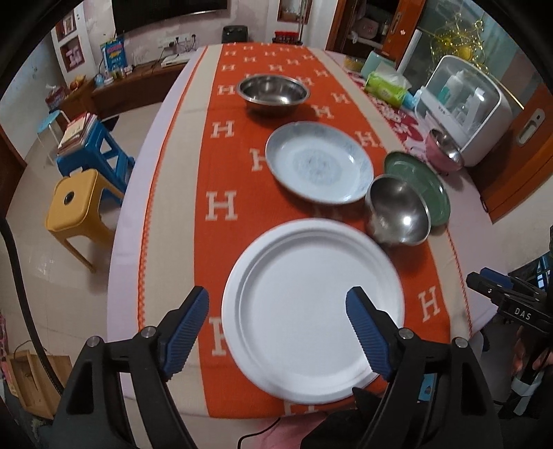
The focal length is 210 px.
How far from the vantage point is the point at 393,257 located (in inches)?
11.11

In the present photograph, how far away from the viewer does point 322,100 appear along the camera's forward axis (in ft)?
1.45

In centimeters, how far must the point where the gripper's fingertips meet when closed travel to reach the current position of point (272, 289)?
11.5

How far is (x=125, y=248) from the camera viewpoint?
243mm

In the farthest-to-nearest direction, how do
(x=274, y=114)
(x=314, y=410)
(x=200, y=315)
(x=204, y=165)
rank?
(x=274, y=114) > (x=204, y=165) > (x=314, y=410) > (x=200, y=315)

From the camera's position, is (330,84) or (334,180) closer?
(334,180)

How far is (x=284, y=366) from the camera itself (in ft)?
0.67

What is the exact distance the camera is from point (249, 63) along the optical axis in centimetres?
51.7

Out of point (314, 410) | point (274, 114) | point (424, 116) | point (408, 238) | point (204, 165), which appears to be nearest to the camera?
point (314, 410)

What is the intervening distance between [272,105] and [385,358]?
1.298 ft

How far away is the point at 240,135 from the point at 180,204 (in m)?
0.17

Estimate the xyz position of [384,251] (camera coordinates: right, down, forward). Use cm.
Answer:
(16.0, 2.6, 28.4)

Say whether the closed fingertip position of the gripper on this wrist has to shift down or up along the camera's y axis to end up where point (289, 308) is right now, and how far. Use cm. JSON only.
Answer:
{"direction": "down", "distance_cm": 5.1}

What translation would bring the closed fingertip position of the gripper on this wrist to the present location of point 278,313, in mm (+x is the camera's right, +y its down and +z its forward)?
(4, 56, 100)

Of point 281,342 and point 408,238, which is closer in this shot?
point 281,342

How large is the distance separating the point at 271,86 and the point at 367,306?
0.49 metres

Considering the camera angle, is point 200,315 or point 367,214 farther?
point 367,214

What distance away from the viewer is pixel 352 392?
0.19 metres

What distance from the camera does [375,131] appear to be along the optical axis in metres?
0.41

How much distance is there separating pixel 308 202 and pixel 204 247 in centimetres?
15.7

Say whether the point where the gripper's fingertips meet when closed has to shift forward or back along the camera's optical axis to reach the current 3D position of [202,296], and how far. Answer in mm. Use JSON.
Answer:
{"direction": "back", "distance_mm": 28}

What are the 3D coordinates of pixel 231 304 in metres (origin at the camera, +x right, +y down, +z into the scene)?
(-0.047, 0.075, 0.215)

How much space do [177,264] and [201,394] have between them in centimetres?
16.4

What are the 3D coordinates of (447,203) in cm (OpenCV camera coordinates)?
(35.4, -6.2, 32.7)

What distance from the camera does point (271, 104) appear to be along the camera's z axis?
33.4cm

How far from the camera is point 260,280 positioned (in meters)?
0.24

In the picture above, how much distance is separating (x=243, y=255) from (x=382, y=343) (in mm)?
191
